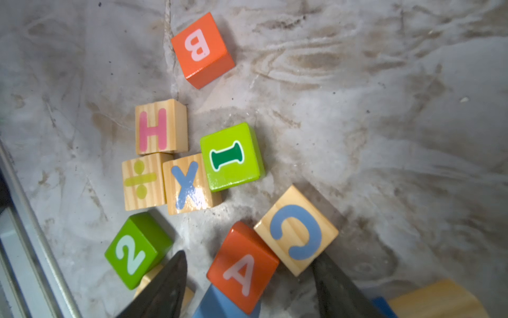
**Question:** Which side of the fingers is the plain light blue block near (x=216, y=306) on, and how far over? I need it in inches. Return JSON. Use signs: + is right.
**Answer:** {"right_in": -0.7}

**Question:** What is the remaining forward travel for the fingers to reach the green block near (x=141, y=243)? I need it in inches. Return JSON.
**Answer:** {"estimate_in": 0.4}

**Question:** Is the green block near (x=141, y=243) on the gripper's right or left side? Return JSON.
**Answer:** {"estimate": "left"}

